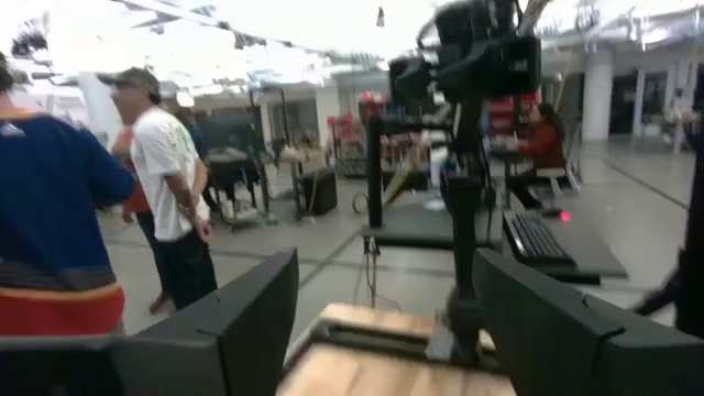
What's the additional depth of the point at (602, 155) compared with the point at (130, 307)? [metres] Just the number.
2.09
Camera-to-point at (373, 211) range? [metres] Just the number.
1.29
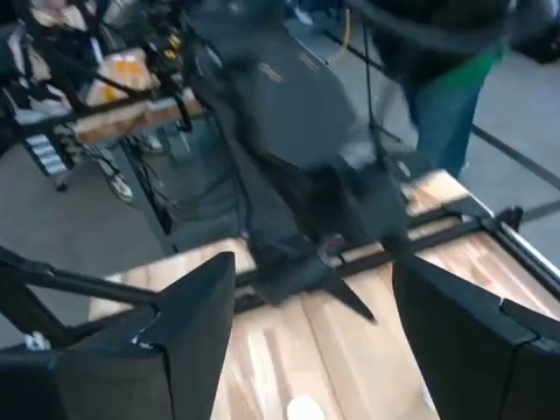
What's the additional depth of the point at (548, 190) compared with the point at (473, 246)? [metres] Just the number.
1.25
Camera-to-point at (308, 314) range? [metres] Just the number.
0.61
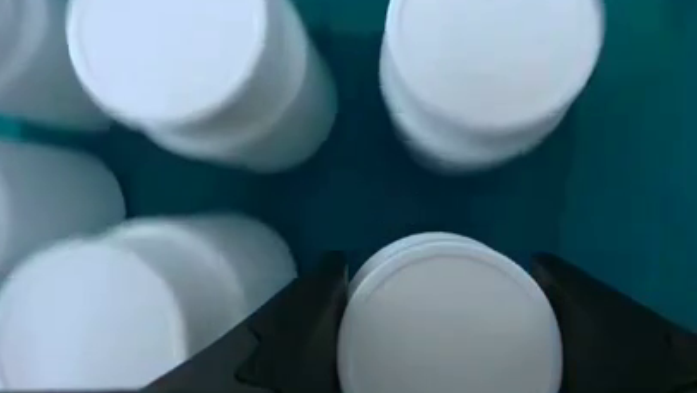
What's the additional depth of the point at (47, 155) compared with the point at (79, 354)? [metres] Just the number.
0.05
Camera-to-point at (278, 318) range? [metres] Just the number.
0.08
